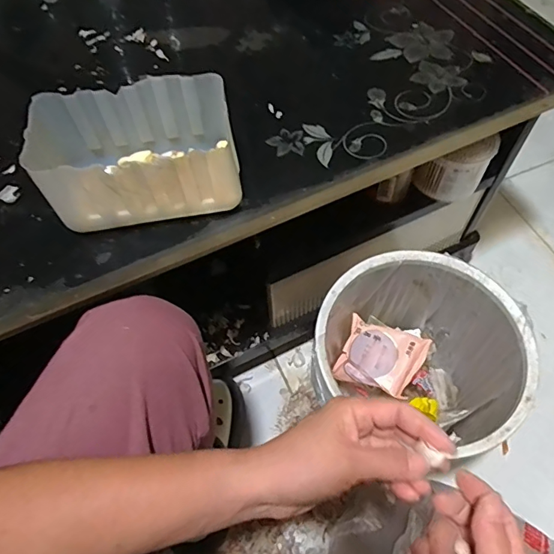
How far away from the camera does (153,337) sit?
1.185 ft

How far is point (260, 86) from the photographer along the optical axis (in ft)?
1.73

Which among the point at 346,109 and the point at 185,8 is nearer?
the point at 346,109

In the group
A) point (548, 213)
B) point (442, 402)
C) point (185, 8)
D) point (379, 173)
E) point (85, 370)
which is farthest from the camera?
point (548, 213)

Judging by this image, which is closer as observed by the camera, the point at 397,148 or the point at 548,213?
the point at 397,148

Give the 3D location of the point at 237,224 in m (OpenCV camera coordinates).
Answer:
(-0.036, -0.049, 0.437)

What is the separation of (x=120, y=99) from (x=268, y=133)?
0.15 meters

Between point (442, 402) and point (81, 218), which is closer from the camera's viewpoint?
point (81, 218)

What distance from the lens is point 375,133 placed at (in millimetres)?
493

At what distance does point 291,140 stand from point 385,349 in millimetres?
303

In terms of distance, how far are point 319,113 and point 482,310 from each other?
33.9cm

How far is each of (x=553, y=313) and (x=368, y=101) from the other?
61.9 centimetres

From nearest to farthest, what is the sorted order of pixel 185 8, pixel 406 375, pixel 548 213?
pixel 406 375 < pixel 185 8 < pixel 548 213

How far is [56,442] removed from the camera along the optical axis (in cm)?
33.5

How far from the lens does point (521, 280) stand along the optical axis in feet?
3.01

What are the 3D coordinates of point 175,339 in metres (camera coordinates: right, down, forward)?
(-0.081, 0.050, 0.376)

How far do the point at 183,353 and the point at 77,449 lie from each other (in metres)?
0.10

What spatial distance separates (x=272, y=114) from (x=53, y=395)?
347mm

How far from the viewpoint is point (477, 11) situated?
604 millimetres

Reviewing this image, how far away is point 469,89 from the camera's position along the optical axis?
0.52 m

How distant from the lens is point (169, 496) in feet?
0.94

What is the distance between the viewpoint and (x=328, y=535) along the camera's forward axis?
71.5 centimetres

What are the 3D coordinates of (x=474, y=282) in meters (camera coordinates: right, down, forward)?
(0.258, 0.007, 0.599)
